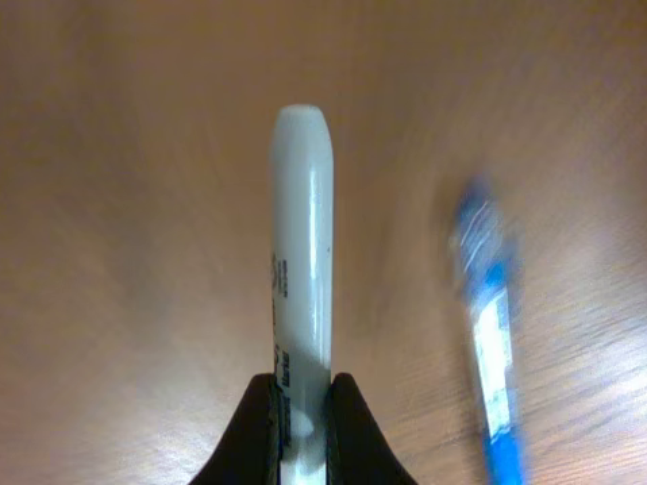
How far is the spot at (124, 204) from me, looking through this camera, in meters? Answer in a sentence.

The distance from the camera to the spot at (124, 204) is 0.136 m.

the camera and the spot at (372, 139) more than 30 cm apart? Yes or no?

No.

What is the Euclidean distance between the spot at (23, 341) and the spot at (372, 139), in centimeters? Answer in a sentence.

Measured in 3D, the distance from the spot at (23, 341) to the spot at (372, 139) is 13.7 cm.

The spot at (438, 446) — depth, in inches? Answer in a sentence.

The spot at (438, 446) has a depth from the camera of 6.5 in.

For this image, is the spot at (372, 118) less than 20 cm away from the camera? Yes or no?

Yes.

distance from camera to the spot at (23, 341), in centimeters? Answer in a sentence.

In camera coordinates, the spot at (23, 341) has a depth of 14.9 cm.

